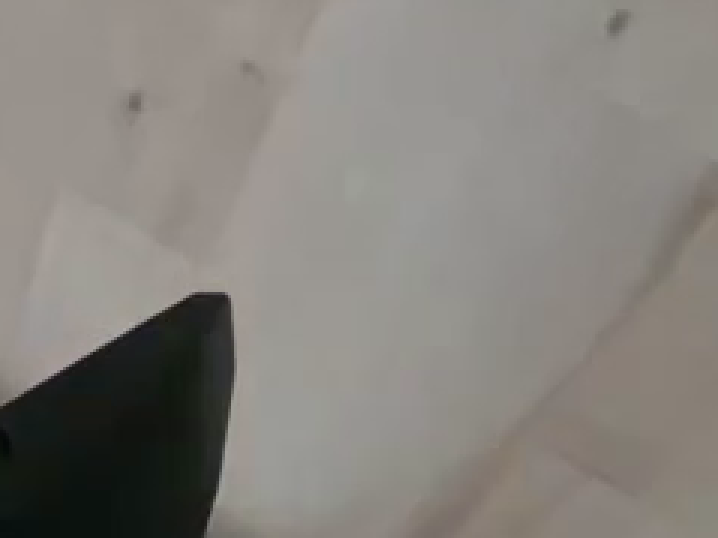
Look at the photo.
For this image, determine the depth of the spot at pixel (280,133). I'd estimate 232 millimetres.
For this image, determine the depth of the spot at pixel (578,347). I'd estimate 236 millimetres.
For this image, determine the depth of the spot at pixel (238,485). I'd estimate 309 millimetres.
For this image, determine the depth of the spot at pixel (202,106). I'd estimate 236 millimetres.
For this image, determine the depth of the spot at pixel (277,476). I'd estimate 300 millimetres.
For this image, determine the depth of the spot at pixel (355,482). I'd estimate 289 millimetres.
